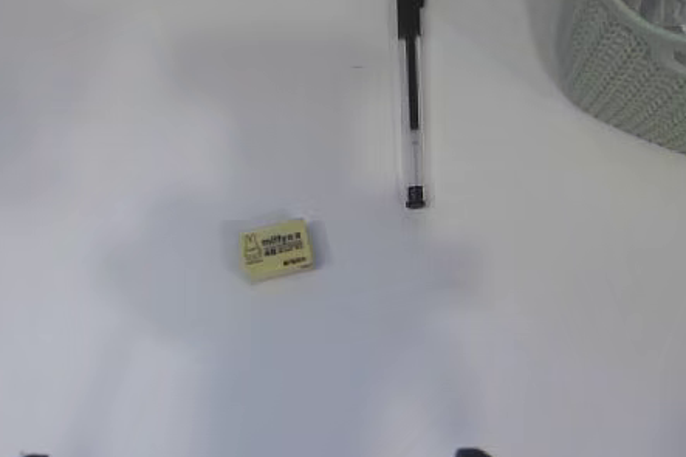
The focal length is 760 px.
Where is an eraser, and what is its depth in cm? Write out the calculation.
Pixel: (276, 250)
Opposite edges: (242, 259), (311, 242)
Size in pixels = √((311 − 242)² + (259 − 242)²) = 71 px
Physical size ≈ 3.2 cm
Depth = focal length × physical size ÷ size in pixels = 760 × 3.2 ÷ 71 = 34.3 cm
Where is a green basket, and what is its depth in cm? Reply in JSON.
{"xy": [624, 73], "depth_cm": 29.0}
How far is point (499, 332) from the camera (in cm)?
33.5
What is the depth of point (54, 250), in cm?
36.0
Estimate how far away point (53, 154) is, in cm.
36.9
